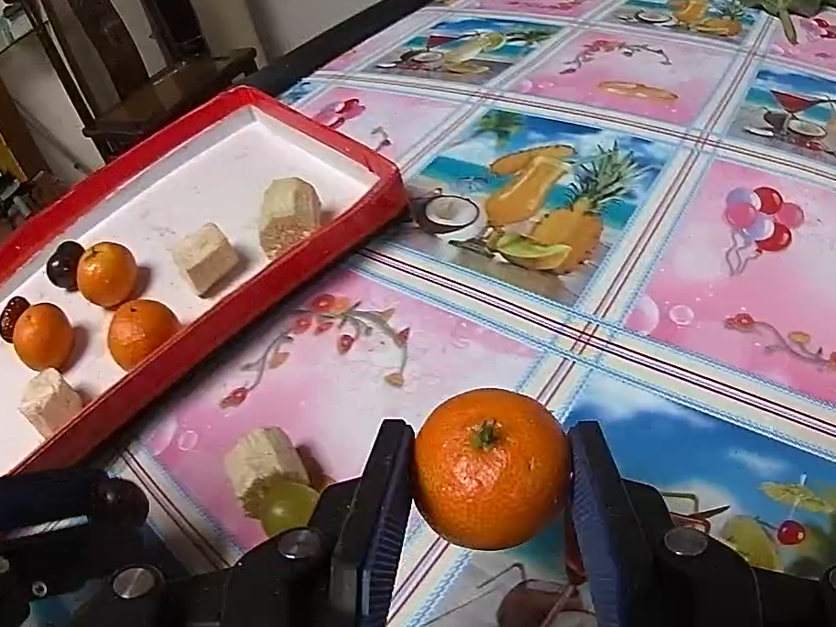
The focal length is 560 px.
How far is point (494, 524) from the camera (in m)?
0.103
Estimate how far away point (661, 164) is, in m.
0.286
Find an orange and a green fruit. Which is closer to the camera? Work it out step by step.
Orange: at (494, 465), depth ≈ 10.3 cm
Green fruit: at (286, 507), depth ≈ 15.9 cm
Depths: 10.3 < 15.9
Closer: orange
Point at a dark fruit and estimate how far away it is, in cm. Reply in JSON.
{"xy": [61, 263], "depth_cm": 26.8}
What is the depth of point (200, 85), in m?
1.310
